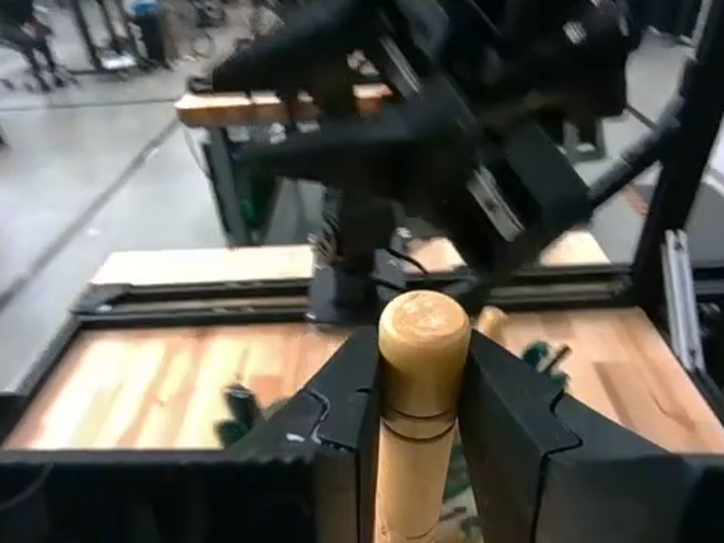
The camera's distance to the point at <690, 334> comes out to 53.0 cm.
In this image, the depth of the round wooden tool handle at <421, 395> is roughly 9.3 cm.
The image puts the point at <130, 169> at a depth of 336.0 cm.
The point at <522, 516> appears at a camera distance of 6.8 cm.
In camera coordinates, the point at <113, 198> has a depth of 301.5 cm.
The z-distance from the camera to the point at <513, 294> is 62.5 cm.
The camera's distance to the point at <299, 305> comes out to 64.7 cm.
